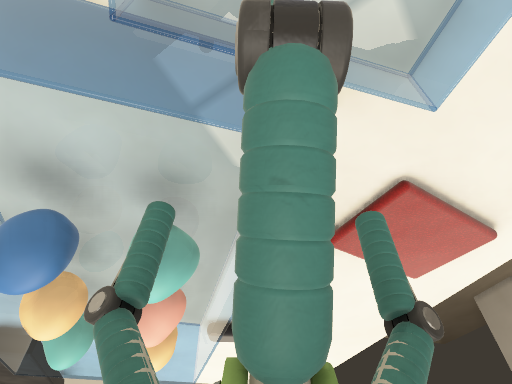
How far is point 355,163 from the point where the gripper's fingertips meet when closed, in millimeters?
159

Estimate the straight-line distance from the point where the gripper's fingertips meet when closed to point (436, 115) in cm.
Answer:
17.2

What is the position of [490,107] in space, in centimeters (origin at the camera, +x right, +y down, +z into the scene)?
(17.3, -6.2, 22.8)

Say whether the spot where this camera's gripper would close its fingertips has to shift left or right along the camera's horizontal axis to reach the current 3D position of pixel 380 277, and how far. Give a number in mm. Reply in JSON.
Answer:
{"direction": "right", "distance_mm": 44}

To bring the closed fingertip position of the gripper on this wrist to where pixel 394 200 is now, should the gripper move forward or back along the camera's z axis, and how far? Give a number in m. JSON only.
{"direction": "forward", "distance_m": 0.152}

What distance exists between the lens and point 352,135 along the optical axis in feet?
0.81

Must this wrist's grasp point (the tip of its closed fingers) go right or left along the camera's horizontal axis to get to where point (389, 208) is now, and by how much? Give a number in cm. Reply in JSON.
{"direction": "right", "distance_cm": 11.9}

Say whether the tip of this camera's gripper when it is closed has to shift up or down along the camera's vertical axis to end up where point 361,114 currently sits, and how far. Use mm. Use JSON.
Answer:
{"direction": "up", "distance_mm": 47}

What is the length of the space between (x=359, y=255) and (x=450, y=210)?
0.335ft

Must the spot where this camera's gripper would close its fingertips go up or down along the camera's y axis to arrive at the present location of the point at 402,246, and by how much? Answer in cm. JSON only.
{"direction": "down", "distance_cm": 7.0}

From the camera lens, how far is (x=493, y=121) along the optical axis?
0.24 m

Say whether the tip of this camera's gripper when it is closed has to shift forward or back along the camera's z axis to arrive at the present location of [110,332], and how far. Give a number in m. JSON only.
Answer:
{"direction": "back", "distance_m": 0.030}

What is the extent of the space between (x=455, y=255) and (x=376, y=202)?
13.9cm

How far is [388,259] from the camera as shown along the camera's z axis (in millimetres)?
126

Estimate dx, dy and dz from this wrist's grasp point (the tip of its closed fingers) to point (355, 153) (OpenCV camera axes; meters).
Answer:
(0.078, -0.021, 0.128)

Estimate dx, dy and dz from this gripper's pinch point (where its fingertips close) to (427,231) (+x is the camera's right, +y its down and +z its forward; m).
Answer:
(0.170, 0.051, 0.186)

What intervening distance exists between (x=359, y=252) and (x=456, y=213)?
0.10 m

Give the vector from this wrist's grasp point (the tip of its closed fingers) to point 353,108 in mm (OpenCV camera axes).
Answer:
(66, -51, 98)

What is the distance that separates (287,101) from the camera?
0.04 meters

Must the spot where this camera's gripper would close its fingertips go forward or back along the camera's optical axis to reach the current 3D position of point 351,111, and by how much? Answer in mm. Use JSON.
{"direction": "forward", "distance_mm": 100}
